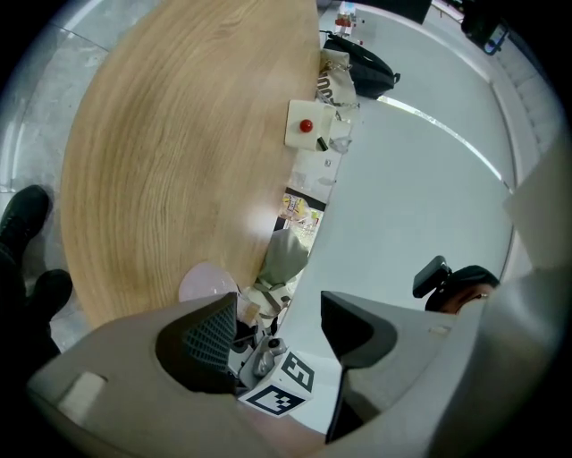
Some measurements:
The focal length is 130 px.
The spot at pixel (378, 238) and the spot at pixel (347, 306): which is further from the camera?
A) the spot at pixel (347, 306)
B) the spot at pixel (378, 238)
B
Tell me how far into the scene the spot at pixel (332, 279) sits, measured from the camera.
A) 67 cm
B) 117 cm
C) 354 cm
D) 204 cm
A
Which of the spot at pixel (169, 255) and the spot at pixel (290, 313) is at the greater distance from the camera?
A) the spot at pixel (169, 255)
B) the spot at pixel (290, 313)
B
